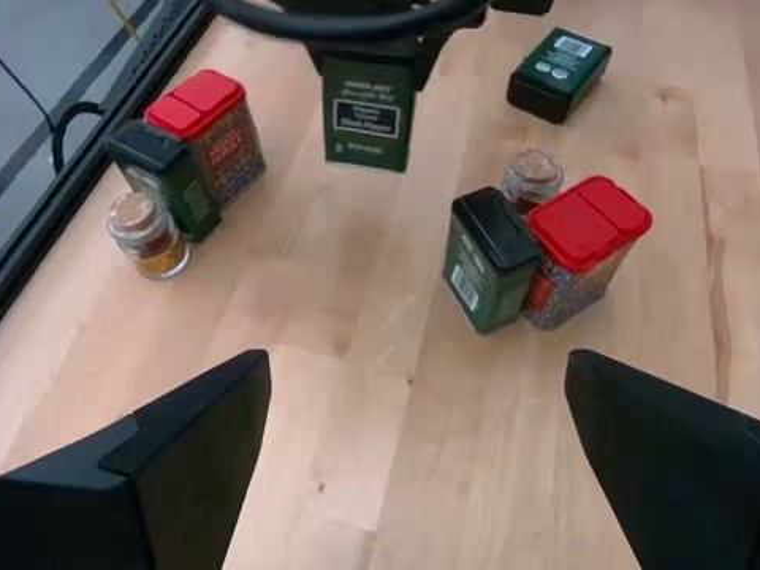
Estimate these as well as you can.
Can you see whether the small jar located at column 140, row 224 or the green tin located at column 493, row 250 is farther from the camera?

It's the small jar.

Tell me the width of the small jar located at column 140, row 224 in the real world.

My estimate is 3.7cm.

